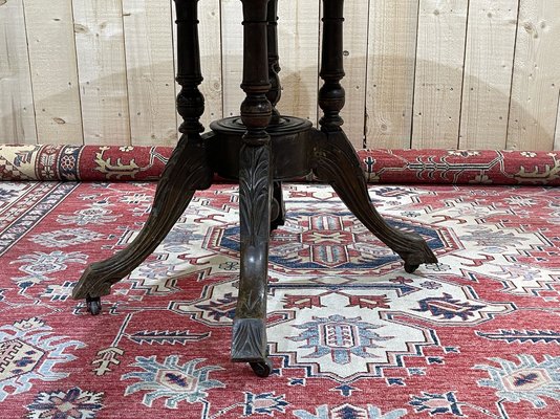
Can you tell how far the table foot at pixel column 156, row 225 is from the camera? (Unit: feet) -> 6.4 feet
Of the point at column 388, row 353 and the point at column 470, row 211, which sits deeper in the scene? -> The point at column 470, row 211
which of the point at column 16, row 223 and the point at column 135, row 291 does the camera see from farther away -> The point at column 16, row 223
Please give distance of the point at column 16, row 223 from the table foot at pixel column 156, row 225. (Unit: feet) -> 2.0 feet
